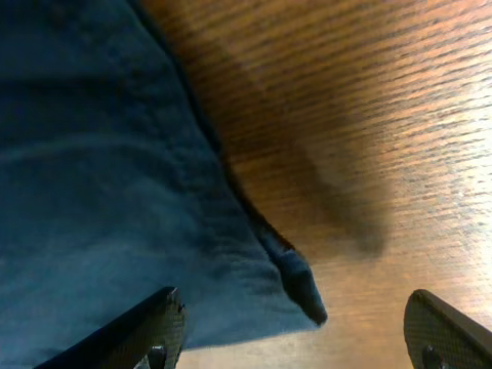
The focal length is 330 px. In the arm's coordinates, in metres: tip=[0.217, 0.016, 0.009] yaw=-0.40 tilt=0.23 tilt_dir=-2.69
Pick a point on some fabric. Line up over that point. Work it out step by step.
Fabric: at (110, 216)
Where the gripper would land: (302, 252)
Offset right in the picture ≈ -0.065 m
Offset up in the picture ≈ 0.010 m
Picture right, in the arm's axes = (cos(yaw), sin(yaw)) = (cos(-0.40), sin(-0.40)) = (0.921, -0.389)
Picture up, in the arm's axes = (-sin(yaw), cos(yaw)) = (0.389, 0.921)
Move = offset right × picture right + offset up × picture up = -0.065 × (0.921, -0.389) + 0.010 × (0.389, 0.921) = (-0.056, 0.034) m
New position = tip + move = (0.217, 0.016) + (-0.056, 0.034) = (0.161, 0.050) m
Length of the move = √((-0.056)² + 0.034²) = 0.066 m
Lined up to begin with (within 0.02 m)? 0.066 ≥ 0.02, so no
